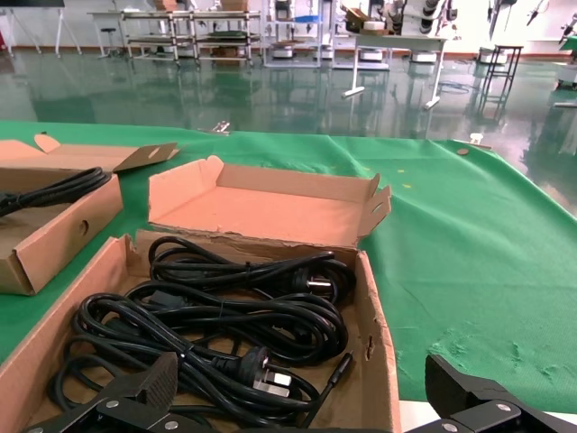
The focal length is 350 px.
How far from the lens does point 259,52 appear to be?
16.322 feet

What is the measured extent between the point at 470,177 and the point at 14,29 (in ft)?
22.987

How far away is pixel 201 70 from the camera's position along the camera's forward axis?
4.643 m

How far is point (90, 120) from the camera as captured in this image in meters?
3.112

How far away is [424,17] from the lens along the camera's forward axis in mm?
2749

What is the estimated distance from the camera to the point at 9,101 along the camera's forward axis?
3.523m

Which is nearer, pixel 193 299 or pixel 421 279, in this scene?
pixel 193 299

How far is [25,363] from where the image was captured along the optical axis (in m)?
0.236

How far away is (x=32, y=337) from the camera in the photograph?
0.791 feet

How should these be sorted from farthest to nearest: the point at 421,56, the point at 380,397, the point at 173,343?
the point at 421,56, the point at 173,343, the point at 380,397

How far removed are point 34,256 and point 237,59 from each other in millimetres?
5069

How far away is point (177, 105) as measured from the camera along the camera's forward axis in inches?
135.26

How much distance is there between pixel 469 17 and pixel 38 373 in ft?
17.117

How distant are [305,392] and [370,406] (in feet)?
0.151

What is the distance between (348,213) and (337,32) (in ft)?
15.382

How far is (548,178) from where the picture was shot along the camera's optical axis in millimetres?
2151

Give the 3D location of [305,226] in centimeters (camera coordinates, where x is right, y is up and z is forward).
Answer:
(1.8, -1.0, 42.7)

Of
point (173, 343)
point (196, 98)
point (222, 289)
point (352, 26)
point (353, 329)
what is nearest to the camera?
point (173, 343)

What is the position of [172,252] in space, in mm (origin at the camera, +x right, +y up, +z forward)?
(-118, -34, 353)

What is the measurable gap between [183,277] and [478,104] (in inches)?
148.68

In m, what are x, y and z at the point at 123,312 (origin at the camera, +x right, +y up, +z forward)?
(-0.130, -0.074, 0.275)

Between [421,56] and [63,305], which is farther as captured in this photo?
[421,56]

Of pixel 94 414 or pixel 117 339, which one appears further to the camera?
pixel 117 339
